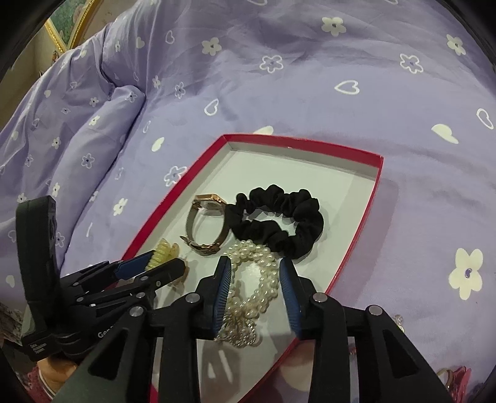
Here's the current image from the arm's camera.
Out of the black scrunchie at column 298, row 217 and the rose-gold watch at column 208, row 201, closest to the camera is the black scrunchie.
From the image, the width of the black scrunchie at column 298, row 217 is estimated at 1.9 in.
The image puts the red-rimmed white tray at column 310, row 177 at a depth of 7.1 in.
